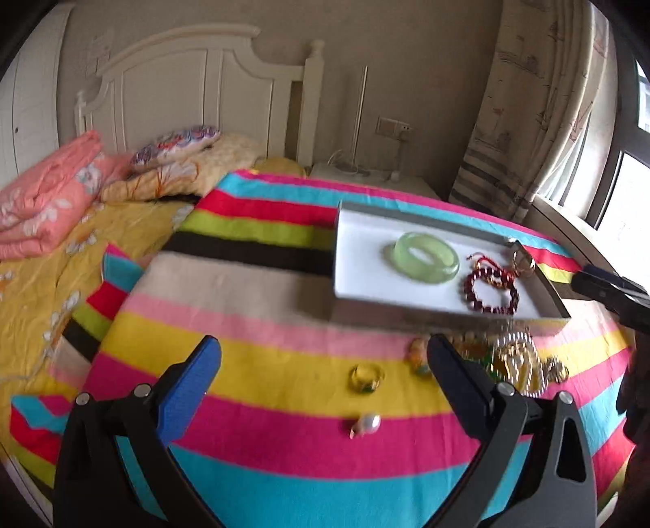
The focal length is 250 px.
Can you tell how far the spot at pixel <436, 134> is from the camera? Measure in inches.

approx. 37.3 inches

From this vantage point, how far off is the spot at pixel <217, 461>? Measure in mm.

approx. 104 millimeters

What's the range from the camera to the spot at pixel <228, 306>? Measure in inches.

approx. 7.8 inches

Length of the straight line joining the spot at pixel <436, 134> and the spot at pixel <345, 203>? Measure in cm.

approx. 96.0 centimeters

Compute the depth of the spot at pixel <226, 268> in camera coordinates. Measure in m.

approx. 0.233 meters

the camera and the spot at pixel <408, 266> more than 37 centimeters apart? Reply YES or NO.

NO

